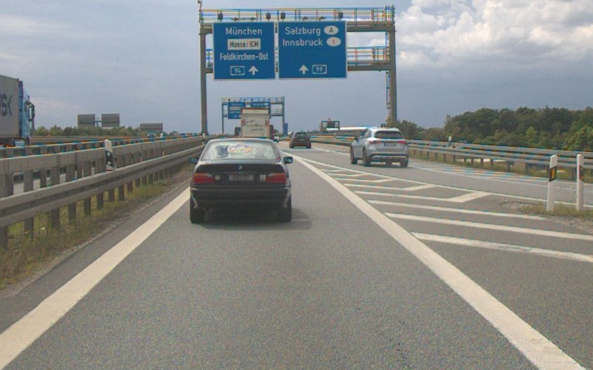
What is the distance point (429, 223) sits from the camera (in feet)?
53.7

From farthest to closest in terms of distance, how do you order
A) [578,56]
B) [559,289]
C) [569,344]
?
[578,56], [559,289], [569,344]

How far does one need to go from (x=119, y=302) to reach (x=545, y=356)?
3.93m

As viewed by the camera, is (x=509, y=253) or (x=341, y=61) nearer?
(x=509, y=253)

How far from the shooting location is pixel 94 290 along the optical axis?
389 inches

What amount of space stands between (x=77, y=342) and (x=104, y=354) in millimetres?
504

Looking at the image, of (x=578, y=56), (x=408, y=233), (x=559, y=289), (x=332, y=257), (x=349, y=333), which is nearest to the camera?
(x=349, y=333)

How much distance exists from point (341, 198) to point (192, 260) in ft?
34.9

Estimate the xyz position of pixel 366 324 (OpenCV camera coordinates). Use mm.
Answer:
(567, 1073, 8169)

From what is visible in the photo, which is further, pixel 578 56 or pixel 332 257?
pixel 578 56

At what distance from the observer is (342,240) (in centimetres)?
1404

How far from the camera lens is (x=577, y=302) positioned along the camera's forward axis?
8990 mm

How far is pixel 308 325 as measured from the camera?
8012 mm

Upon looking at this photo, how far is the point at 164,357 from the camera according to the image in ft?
23.4

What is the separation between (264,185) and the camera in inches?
590

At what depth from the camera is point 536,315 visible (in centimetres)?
841

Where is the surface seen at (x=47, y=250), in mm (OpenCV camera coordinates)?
(-3213, 800, 13010)

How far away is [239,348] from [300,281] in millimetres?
3235

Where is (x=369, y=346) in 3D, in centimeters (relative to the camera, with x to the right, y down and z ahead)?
(52, 111, 734)

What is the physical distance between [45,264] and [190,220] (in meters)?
5.81

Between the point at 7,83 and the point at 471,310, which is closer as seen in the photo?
the point at 471,310

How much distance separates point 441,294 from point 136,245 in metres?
5.34

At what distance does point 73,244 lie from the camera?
13.8 metres
